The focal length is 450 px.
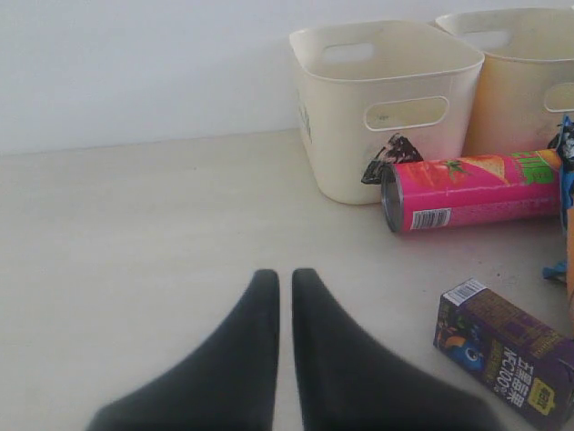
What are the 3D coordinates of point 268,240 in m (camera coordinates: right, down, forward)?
(-0.018, 0.025, 0.455)

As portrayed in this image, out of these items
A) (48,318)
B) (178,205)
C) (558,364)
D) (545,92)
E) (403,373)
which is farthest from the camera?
(178,205)

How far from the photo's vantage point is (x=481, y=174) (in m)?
0.394

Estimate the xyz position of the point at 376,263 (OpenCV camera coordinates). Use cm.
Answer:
(8.2, 4.4, 41.7)

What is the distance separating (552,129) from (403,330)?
0.266m

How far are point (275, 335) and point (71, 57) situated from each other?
637mm

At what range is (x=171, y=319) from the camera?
0.375 m

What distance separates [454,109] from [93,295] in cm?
37.6

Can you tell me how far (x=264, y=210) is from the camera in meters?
0.504

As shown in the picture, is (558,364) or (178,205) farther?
(178,205)

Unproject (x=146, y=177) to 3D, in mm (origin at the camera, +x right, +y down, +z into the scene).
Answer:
(-185, -50, 586)

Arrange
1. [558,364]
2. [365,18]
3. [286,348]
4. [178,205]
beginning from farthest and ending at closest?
[365,18] → [178,205] → [558,364] → [286,348]

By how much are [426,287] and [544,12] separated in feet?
1.474

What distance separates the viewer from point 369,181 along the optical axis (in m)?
0.472

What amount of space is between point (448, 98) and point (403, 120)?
0.788 ft

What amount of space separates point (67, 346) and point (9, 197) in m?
0.297

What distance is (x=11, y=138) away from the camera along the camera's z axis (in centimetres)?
66.2

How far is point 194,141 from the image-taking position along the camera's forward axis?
675mm

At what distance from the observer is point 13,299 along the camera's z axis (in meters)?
0.407

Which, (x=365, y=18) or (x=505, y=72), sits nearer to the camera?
(x=505, y=72)

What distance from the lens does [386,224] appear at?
0.466 m

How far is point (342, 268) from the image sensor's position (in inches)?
16.25

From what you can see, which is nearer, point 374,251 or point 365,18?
point 374,251
